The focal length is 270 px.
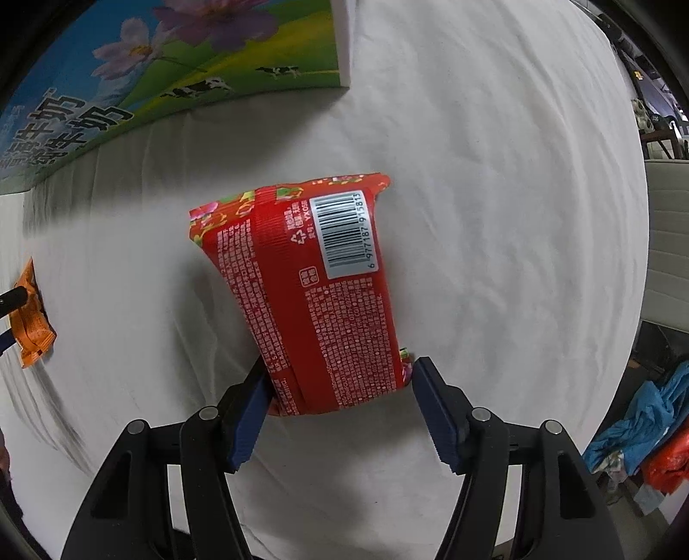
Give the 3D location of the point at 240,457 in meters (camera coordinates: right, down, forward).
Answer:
(-0.030, 0.048, 0.061)

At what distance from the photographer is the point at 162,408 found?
140 mm

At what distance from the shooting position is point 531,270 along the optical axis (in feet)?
0.394

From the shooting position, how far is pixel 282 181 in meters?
0.111

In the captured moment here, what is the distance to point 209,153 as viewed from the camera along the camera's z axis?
0.107 m

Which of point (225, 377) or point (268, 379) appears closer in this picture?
point (268, 379)

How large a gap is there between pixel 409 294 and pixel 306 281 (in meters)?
0.062

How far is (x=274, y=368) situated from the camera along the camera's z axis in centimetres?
8.7

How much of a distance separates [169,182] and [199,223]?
6.8 cm

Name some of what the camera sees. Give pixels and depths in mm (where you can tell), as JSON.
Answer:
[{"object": "white cloth", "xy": [495, 216], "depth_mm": 114}, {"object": "pale chair", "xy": [668, 241]}, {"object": "red soft packet", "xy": [315, 293], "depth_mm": 78}]

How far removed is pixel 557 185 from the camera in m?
0.109

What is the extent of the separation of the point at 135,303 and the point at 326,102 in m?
0.156

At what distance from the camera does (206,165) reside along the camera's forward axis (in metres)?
0.109

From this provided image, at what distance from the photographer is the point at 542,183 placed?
0.109 metres

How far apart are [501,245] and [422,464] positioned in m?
0.147

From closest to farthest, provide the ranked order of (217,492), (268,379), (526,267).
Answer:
1. (217,492)
2. (268,379)
3. (526,267)

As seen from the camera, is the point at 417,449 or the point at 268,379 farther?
the point at 417,449

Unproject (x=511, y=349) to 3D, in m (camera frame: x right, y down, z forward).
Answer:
(0.097, 0.034, 0.130)
